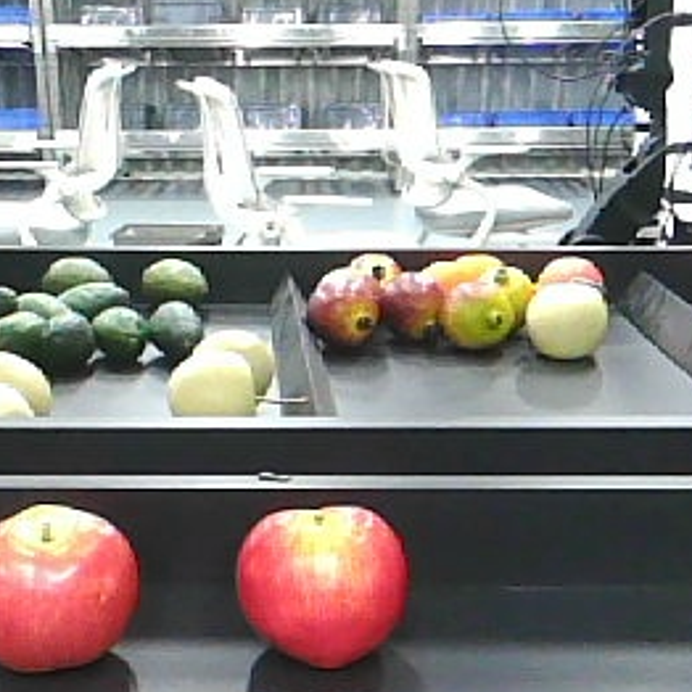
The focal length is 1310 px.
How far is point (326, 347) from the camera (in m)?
1.419
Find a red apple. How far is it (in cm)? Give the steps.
Pixel: (54, 569)
Edges: (50, 505), (50, 669)
Span in the image = 669 - 505 = 164 px
Physical span: about 9.5 cm
Distance = focal length * physical span / span in the image = 1310 * 9.5 / 164 = 75.9 cm
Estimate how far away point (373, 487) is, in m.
0.835
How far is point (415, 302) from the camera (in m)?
1.413
